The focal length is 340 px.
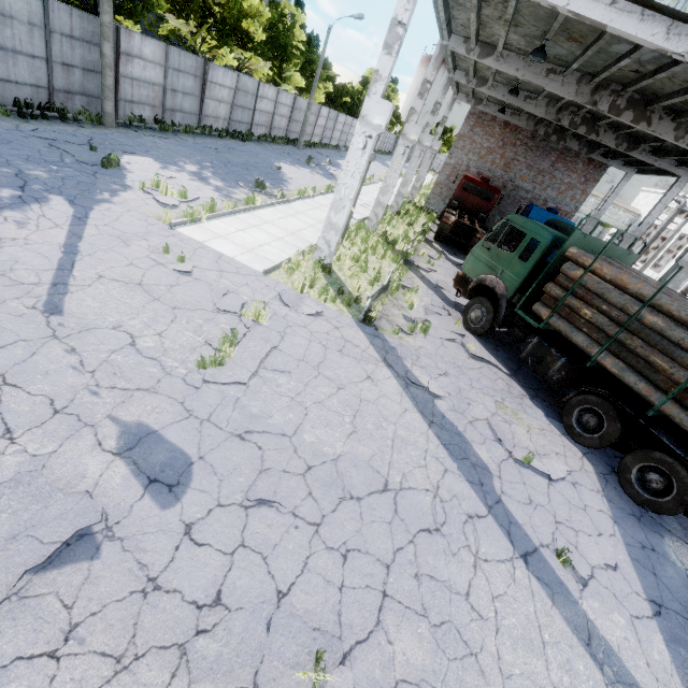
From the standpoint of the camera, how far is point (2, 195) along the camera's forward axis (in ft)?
26.5

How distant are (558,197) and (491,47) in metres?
16.4

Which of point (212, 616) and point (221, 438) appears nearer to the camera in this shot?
point (212, 616)

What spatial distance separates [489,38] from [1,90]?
17733 millimetres

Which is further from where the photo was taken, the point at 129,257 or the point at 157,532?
the point at 129,257

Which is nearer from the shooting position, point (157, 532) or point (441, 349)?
point (157, 532)

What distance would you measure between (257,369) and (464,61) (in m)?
18.8

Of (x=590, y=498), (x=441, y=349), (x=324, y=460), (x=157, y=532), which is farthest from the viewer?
(x=441, y=349)

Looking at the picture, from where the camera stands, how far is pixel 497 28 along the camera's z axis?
11.4m

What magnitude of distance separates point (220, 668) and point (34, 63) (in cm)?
1960

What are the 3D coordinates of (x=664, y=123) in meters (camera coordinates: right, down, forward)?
(11.71, -8.06, 12.55)

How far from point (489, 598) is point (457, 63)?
22.0m

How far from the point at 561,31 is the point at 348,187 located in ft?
25.3

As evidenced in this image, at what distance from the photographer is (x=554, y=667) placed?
4.16m

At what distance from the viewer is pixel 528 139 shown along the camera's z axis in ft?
81.3

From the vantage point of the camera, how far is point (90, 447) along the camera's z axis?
14.0ft

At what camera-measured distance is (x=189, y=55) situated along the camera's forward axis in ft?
61.5

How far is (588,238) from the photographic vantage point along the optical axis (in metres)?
8.72

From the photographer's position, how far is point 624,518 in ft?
22.2

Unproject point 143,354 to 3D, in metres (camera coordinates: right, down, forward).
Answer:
(-3.36, 0.17, 5.76)

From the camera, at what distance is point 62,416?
4.45 metres

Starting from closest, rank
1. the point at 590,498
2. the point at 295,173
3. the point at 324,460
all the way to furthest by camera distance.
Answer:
1. the point at 324,460
2. the point at 590,498
3. the point at 295,173

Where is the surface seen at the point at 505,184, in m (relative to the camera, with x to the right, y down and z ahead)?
(12.42, -12.25, 26.41)
